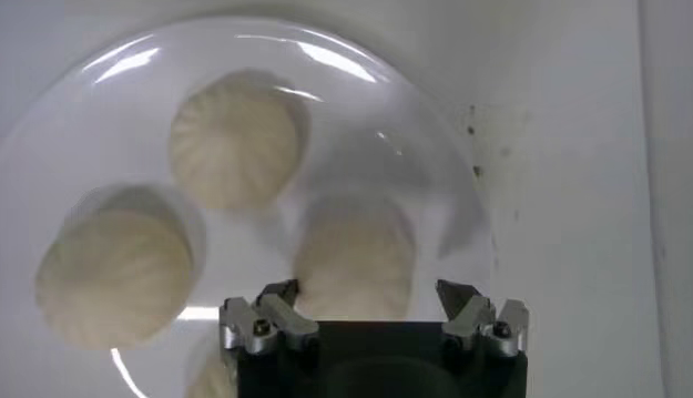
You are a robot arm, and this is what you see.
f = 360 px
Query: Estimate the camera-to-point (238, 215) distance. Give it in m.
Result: About 0.239 m.
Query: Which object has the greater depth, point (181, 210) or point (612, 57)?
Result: Point (612, 57).
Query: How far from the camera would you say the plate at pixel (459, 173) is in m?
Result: About 0.248 m.
